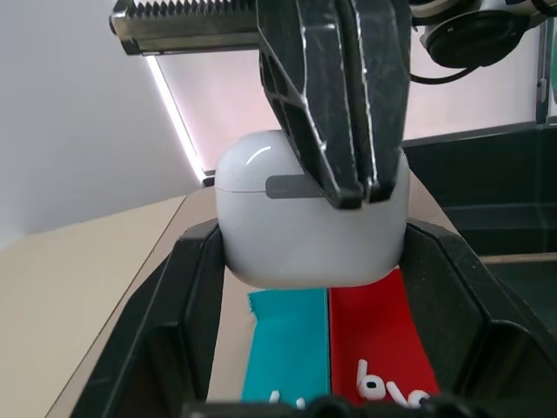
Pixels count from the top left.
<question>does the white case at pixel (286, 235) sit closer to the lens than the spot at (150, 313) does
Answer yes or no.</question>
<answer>no</answer>
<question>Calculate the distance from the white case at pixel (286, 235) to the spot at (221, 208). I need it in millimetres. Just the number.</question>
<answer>19</answer>
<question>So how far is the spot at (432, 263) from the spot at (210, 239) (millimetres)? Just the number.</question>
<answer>53</answer>
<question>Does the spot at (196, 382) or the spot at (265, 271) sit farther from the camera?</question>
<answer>spot at (265, 271)</answer>
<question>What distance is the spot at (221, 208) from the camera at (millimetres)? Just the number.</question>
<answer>90</answer>
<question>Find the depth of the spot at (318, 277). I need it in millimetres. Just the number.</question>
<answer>92</answer>
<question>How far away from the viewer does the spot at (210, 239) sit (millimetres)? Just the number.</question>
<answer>85</answer>
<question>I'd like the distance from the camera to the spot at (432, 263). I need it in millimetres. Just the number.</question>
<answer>78</answer>
